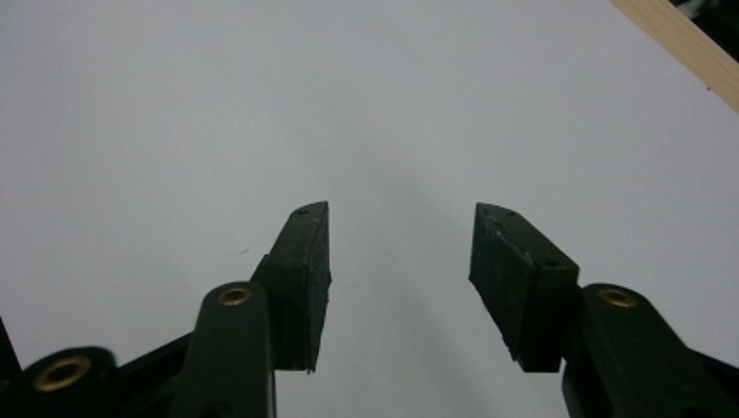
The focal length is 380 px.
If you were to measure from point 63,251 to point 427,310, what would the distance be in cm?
20.7

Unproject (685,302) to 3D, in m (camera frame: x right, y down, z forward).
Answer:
(0.204, 0.060, 0.242)

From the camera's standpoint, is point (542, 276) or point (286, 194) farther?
point (286, 194)

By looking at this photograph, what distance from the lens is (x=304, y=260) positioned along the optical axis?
2.98 inches

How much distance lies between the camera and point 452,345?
0.706 ft

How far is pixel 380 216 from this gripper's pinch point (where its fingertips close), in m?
0.126

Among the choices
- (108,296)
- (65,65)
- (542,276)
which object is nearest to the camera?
(542,276)

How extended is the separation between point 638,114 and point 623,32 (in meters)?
0.089

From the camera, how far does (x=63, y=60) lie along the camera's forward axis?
0.253 metres

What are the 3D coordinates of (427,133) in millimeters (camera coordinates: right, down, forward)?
(41, -53, 266)

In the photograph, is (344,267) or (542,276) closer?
(542,276)

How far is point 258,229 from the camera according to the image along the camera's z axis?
226 millimetres

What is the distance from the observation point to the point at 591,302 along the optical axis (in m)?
0.067

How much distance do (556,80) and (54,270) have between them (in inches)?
14.16

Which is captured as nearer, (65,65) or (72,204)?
(72,204)

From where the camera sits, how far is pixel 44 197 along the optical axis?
21.8 cm

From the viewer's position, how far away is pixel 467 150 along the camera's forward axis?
26.4 cm

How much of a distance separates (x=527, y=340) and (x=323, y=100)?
22.5 centimetres

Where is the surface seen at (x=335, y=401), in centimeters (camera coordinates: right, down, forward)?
(-1.7, 10.1, 19.8)

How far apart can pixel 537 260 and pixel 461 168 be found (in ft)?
0.628

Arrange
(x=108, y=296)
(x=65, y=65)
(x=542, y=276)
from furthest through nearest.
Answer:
(x=65, y=65)
(x=108, y=296)
(x=542, y=276)

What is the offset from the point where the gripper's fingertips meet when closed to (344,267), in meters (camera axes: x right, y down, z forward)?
(-0.023, 0.028, 0.112)

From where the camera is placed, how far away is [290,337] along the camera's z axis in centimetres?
7.5

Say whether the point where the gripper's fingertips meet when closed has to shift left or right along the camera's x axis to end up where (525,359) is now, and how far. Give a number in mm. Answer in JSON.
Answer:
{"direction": "right", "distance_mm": 23}

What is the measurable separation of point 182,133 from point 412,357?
0.651 ft

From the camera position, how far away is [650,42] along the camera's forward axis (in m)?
0.330

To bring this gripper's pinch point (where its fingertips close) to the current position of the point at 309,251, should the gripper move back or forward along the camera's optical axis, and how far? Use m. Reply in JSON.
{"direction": "back", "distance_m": 0.033}
